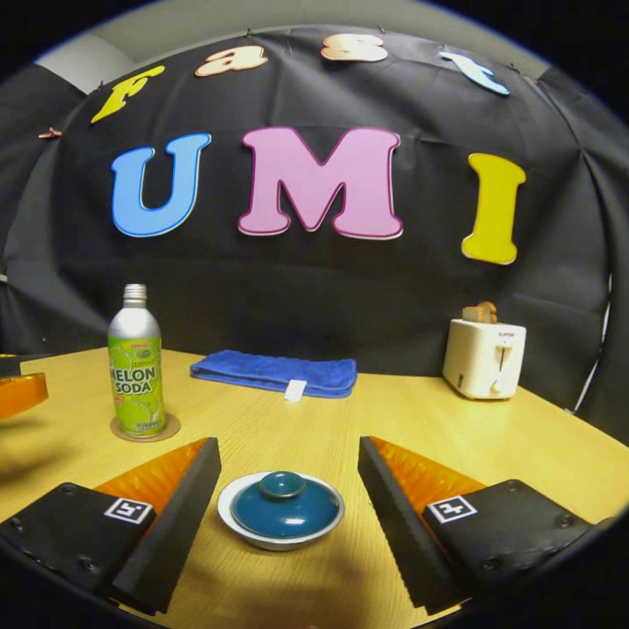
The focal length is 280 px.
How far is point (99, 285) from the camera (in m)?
0.728
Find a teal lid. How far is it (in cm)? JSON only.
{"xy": [284, 507], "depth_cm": 12.9}
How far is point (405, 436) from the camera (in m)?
0.346
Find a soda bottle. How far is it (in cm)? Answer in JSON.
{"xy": [136, 365], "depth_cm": 27.5}
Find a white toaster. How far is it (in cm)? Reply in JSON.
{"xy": [485, 358], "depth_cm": 44.7}
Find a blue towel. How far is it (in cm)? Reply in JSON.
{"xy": [273, 372], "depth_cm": 61.9}
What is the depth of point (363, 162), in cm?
53.5
